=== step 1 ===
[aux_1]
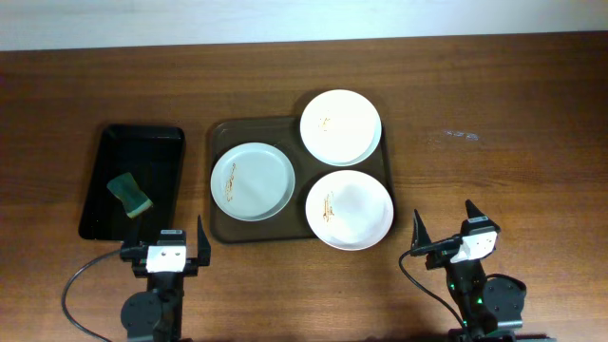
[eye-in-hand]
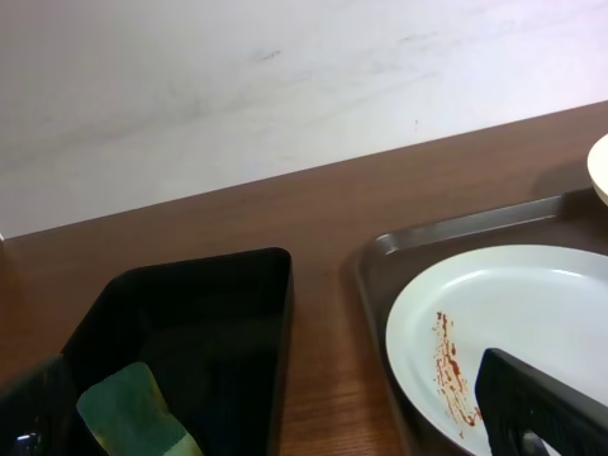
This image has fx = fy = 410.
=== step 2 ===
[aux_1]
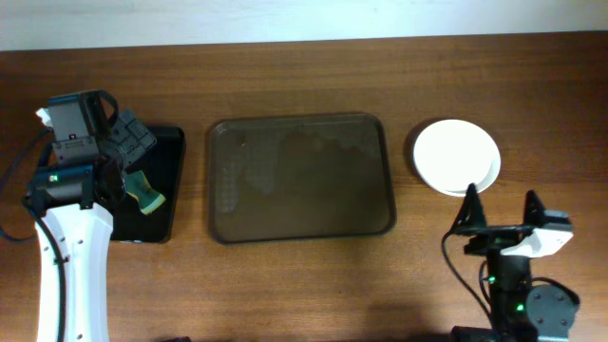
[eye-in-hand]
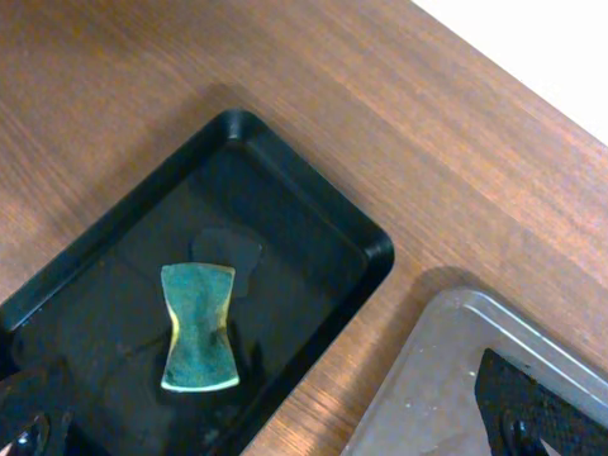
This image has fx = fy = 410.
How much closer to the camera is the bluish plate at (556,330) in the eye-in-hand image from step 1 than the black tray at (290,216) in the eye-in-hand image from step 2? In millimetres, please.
88 millimeters
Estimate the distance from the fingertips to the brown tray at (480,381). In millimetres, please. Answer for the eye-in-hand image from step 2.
48 millimeters
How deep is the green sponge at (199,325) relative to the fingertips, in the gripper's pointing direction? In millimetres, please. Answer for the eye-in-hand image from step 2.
169 millimeters
